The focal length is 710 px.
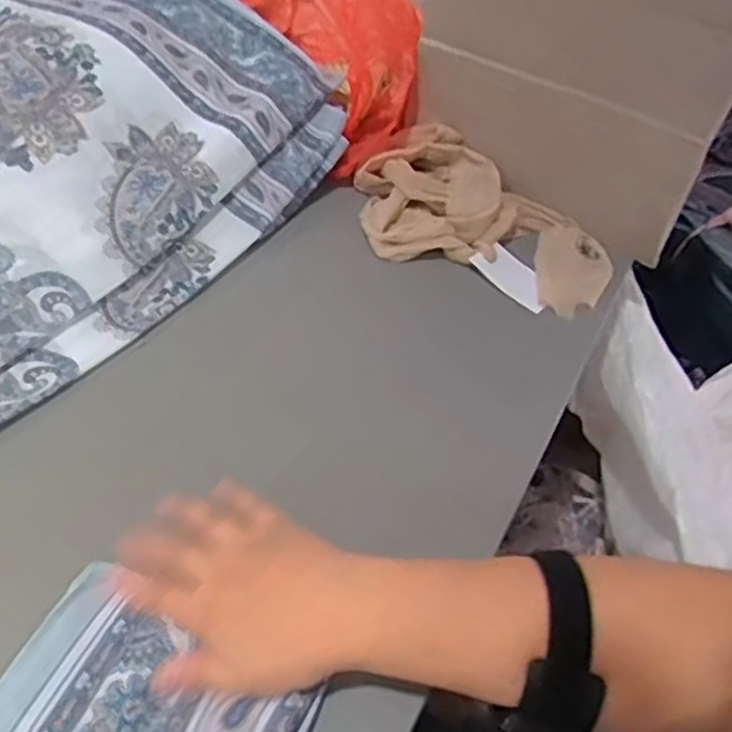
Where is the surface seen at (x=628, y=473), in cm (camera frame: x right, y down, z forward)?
(30.4, 12.4, 84.1)

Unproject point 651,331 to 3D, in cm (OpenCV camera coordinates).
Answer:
(29.8, -3.6, 75.8)

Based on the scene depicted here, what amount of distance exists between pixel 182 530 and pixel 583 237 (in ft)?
1.585

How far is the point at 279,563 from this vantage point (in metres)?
0.389

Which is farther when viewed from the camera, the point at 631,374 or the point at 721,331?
the point at 721,331

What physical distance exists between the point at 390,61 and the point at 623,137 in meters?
0.227

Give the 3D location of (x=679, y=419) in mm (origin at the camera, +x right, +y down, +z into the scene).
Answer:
(326, 56, 757)

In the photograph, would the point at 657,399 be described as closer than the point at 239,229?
No

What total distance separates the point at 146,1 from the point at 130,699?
25.79 inches

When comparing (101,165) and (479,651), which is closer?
(479,651)

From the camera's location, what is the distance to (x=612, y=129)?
0.654 m

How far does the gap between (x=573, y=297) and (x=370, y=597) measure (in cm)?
38.6

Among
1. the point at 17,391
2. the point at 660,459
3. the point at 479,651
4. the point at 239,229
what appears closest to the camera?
the point at 479,651

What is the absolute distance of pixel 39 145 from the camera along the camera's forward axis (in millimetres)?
596

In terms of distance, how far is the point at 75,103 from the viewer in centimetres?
62.6

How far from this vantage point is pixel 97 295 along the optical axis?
22.35 inches

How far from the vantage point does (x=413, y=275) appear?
2.178 feet

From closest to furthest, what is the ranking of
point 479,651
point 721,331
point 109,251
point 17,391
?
point 479,651 < point 17,391 < point 109,251 < point 721,331

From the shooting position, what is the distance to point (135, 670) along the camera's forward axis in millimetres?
379

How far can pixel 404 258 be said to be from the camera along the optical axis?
659 millimetres

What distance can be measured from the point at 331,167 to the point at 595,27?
0.279 metres

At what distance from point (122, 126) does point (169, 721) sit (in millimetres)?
502

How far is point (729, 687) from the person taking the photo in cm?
33.4
